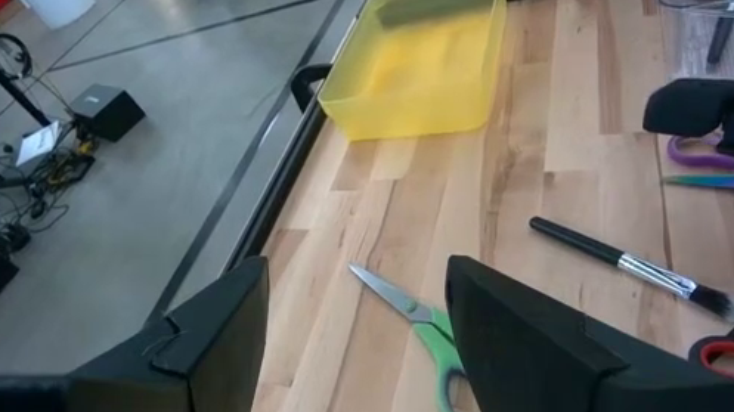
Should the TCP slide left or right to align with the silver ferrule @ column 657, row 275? Looks like right.
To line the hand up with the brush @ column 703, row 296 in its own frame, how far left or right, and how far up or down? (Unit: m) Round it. Move the gripper 0.24 m right and 0.11 m down.
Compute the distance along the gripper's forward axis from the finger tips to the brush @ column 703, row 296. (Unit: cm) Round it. Close to 16 cm.
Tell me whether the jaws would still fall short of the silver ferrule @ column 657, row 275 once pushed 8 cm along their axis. yep
